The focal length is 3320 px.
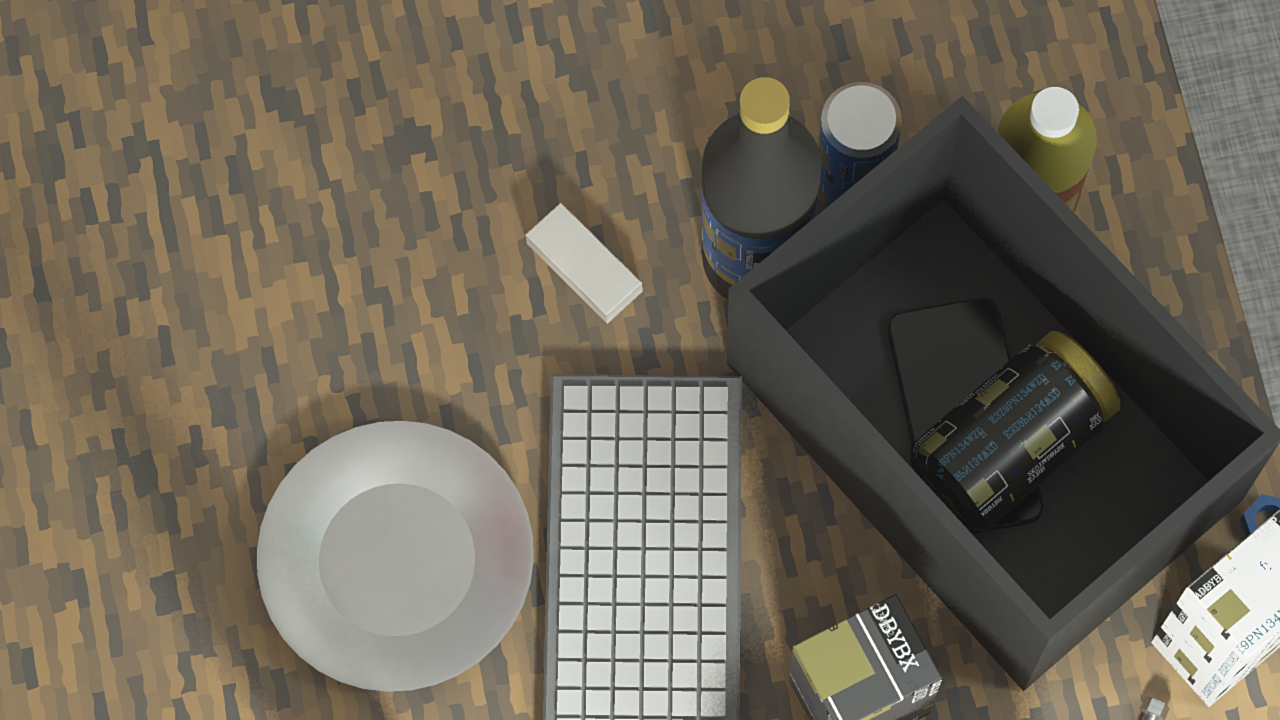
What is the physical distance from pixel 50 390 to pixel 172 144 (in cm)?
19.5

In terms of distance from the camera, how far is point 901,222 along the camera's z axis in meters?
2.265

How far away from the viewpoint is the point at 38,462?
2.262 metres

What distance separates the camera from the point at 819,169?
6.927 feet

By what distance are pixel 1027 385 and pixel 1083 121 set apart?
6.93 inches

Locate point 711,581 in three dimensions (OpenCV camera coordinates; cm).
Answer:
(4.8, 14.8, 221.2)

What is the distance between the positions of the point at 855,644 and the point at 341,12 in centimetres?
60.9

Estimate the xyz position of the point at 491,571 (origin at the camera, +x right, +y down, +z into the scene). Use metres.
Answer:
(-0.100, 0.142, 2.225)

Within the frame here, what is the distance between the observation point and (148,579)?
223.7cm

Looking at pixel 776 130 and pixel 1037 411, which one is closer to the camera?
pixel 776 130

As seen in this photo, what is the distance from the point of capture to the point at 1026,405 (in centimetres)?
216.9

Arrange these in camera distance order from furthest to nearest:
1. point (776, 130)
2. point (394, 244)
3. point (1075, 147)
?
point (394, 244), point (1075, 147), point (776, 130)

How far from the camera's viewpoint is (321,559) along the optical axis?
223.5 cm

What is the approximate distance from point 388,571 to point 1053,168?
51.8 cm

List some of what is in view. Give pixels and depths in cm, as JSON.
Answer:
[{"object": "jar", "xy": [1015, 430], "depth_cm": 216.5}, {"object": "block", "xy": [584, 263], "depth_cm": 227.2}]

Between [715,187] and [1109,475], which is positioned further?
[1109,475]

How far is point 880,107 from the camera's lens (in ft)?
7.153

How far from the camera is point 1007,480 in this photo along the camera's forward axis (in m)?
2.166
